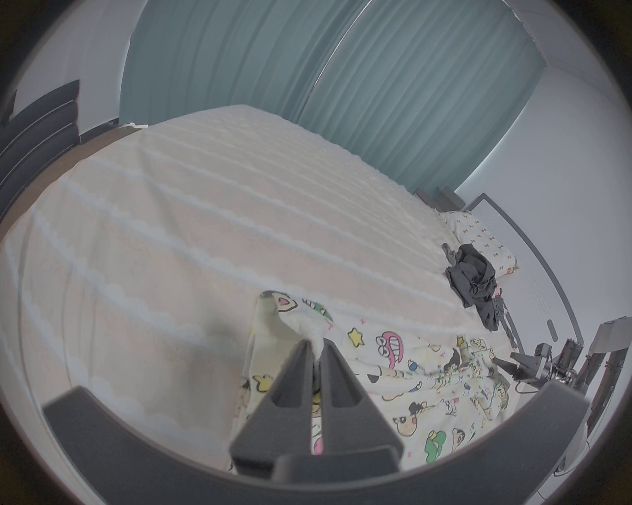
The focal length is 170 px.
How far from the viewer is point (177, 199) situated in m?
0.187

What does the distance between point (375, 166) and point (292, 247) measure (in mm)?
1394

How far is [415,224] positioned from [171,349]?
75.8 cm

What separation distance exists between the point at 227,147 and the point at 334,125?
3.456 feet

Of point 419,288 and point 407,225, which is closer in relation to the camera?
point 419,288

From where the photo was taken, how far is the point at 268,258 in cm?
20.4

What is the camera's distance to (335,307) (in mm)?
202

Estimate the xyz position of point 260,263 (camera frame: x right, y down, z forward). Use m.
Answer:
(-0.063, 0.013, 0.193)

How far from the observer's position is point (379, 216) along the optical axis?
0.471m

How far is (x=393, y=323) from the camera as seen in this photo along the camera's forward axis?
230mm

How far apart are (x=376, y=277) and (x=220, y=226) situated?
0.252 m

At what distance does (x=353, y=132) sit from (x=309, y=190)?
109.9 cm

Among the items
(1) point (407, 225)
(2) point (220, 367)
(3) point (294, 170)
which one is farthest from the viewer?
(1) point (407, 225)

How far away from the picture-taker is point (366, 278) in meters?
0.266

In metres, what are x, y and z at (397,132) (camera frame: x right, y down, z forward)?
(0.645, -0.935, 1.079)

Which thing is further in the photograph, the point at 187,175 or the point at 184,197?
the point at 187,175

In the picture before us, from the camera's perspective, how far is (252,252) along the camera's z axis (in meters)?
0.197

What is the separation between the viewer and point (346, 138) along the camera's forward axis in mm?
1137

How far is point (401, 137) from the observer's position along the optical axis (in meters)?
1.102

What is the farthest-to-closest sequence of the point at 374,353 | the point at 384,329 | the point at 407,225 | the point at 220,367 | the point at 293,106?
the point at 293,106 → the point at 407,225 → the point at 384,329 → the point at 374,353 → the point at 220,367

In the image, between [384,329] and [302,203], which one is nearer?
[384,329]

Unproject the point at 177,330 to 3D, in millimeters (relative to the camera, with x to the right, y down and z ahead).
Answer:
(-114, 65, 110)

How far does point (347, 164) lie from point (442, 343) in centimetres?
73.1
